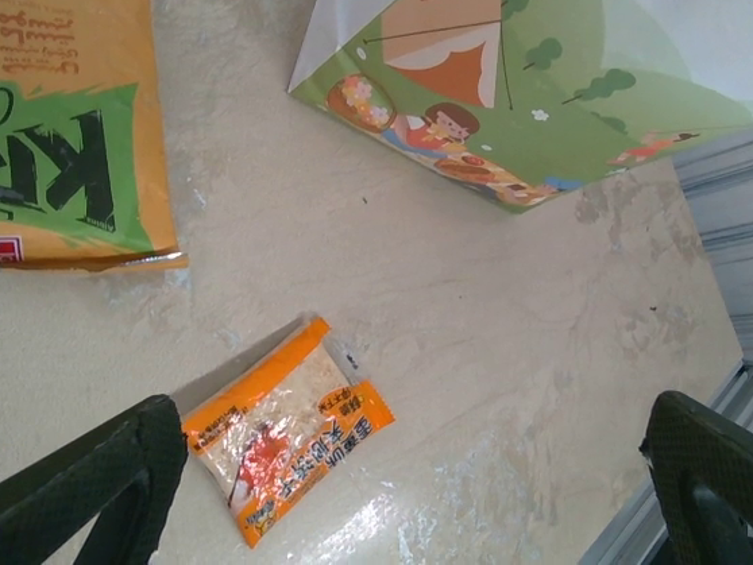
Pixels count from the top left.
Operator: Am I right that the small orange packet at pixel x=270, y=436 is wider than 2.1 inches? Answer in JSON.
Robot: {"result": true}
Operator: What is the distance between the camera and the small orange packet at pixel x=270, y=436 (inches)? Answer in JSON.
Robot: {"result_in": 10.6}
